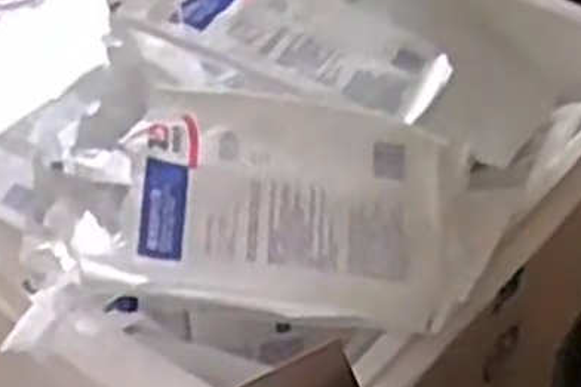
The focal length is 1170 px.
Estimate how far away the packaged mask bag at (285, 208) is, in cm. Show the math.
Edge pixels: (80, 252), (435, 313)
True size ≈ 19.3 cm
Size in pixels = √((435 − 80)² + (313 − 252)²) = 360 px
Depth = focal length × true size / size in pixels = 1170 × 19.3 / 360 = 62.7 cm
